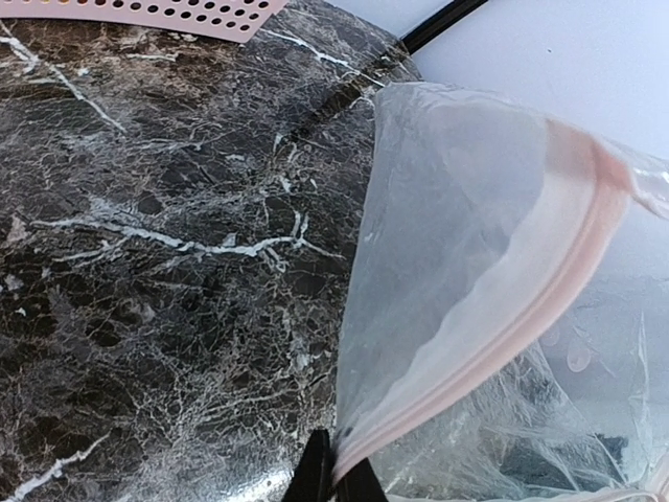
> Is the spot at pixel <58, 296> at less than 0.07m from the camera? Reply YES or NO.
NO.
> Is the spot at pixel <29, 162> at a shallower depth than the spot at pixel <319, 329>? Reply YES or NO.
YES.
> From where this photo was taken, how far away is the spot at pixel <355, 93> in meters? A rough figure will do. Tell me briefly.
Maybe 0.41m.
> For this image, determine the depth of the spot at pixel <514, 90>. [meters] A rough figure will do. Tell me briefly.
Close to 0.53m.
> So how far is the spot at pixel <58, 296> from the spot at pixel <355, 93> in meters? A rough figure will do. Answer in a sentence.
The distance is about 0.38m.
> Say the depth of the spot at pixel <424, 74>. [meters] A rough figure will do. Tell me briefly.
Close to 0.65m.
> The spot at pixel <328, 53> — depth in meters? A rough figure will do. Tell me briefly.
Around 0.40m.
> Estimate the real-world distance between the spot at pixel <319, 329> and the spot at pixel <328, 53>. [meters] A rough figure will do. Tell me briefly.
~0.33m
